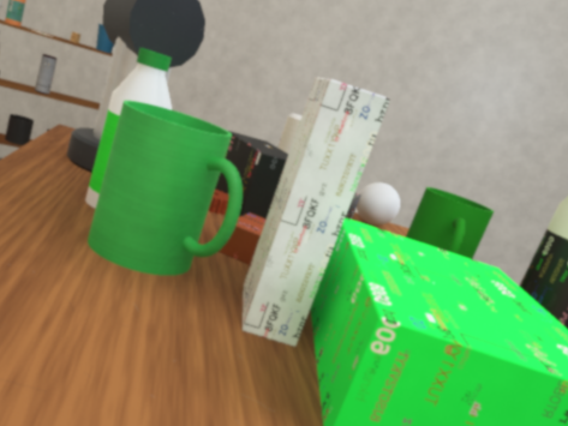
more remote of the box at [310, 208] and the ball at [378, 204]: the ball
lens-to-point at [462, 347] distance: 29.5 centimetres
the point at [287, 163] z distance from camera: 45.6 centimetres
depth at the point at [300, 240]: 39.3 centimetres
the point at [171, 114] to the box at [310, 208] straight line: 17.6 centimetres
